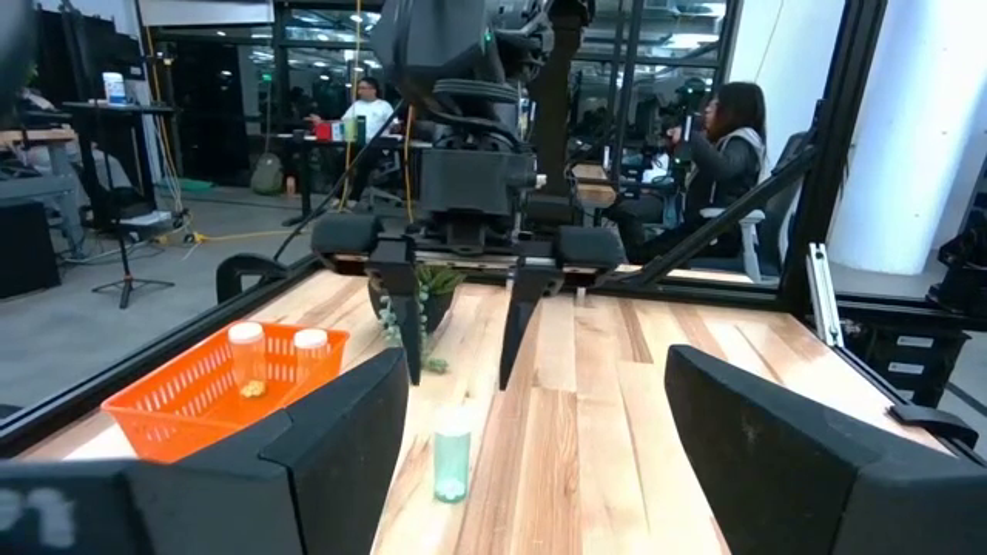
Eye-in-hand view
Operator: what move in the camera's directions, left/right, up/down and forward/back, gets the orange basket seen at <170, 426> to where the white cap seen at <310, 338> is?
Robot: Right: 0.057 meters, then up: 0.047 meters, then forward: 0.095 meters
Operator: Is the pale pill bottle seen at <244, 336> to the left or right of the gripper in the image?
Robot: Left
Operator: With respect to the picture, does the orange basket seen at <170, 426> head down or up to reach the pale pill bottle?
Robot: Up
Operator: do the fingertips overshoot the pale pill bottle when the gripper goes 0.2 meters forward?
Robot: No
